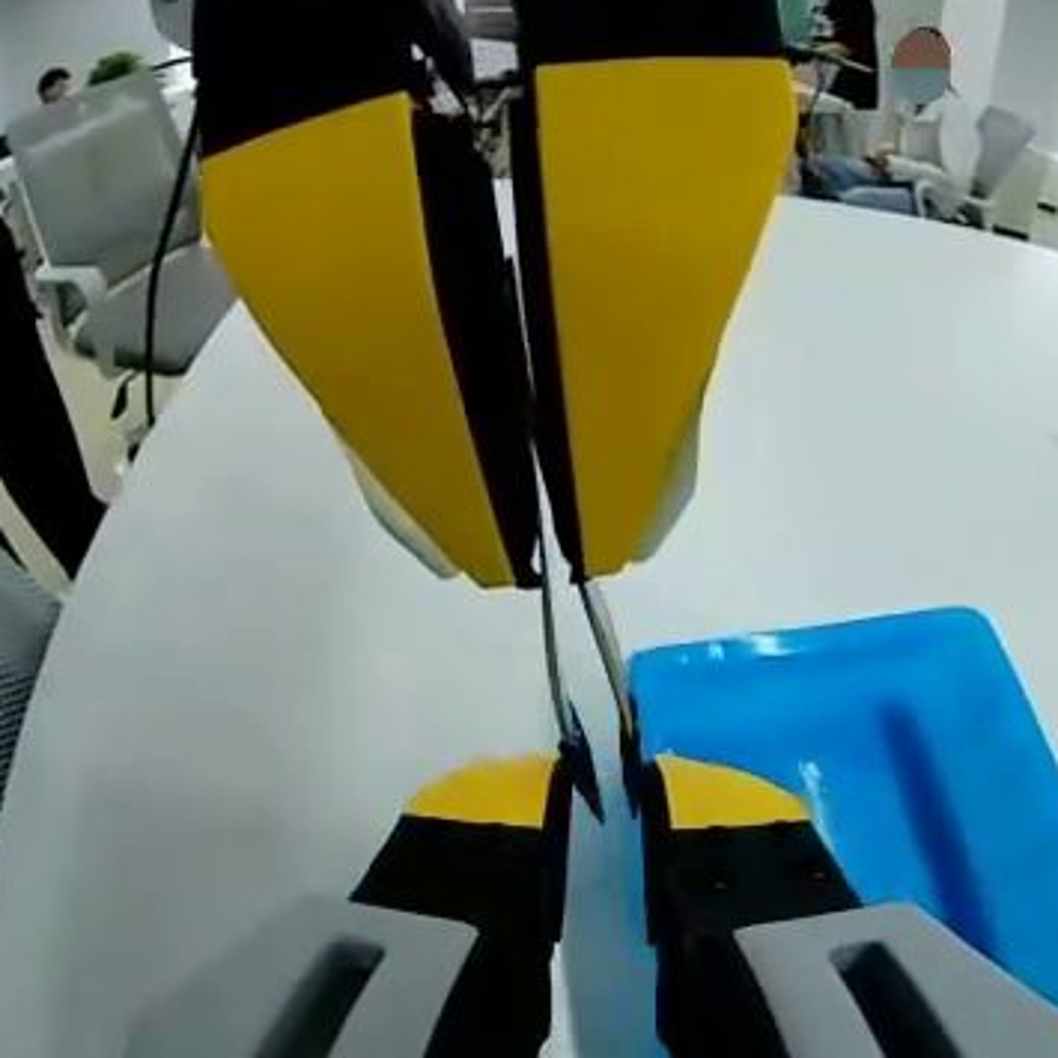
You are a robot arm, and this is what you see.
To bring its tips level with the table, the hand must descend 0.07 meters.
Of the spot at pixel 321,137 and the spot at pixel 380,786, the spot at pixel 321,137 is higher.
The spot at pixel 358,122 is 0.19 meters above the table.
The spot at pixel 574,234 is 0.18 meters above the table.
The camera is 0.20 meters above the table.
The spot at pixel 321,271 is 0.17 meters above the table.
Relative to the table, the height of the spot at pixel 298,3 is 0.20 meters.
